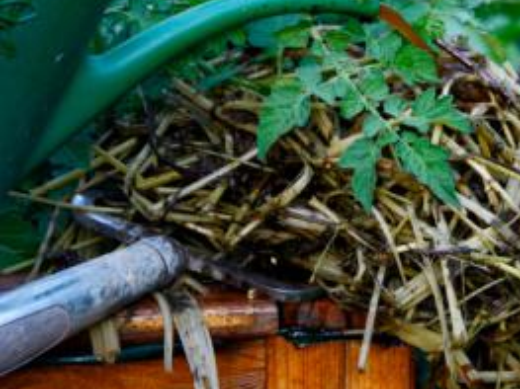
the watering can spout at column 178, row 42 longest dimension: 30 cm
